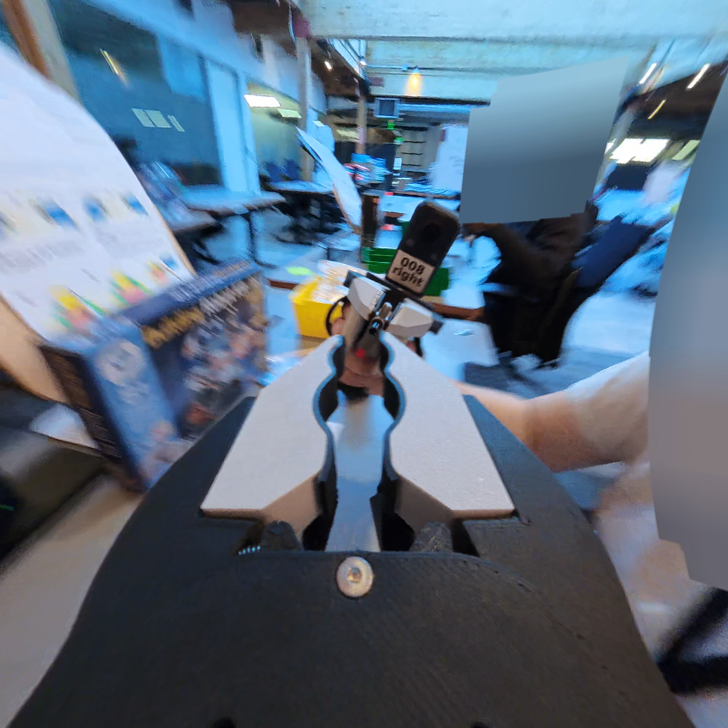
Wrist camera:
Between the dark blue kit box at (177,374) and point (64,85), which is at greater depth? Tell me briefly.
Point (64,85) is deeper.

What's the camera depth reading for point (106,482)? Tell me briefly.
It's roughly 0.419 metres from the lens.

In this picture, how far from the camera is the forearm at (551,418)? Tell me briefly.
Maybe 0.389 metres.

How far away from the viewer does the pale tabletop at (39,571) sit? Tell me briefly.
That's 0.329 metres.

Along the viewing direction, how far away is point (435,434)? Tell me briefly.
I'd estimate 0.081 metres.

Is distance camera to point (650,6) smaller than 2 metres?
No

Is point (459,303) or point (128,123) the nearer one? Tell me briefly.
Point (459,303) sits closer.

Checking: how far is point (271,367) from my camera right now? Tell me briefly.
Approximately 0.663 metres.

